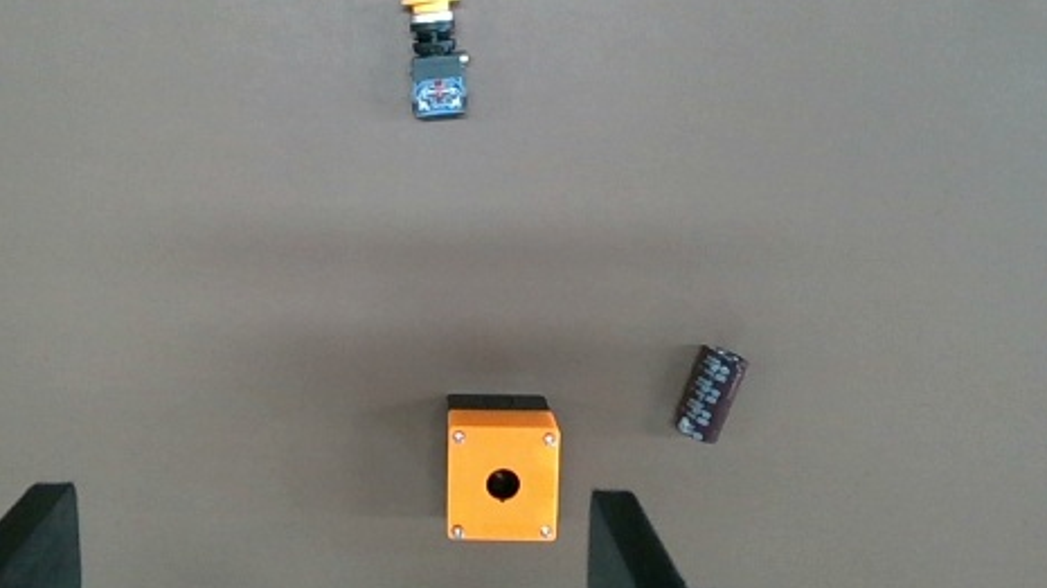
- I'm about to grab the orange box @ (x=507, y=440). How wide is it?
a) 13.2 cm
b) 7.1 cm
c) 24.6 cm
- b)
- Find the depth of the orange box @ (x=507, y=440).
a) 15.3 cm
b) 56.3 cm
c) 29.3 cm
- b)
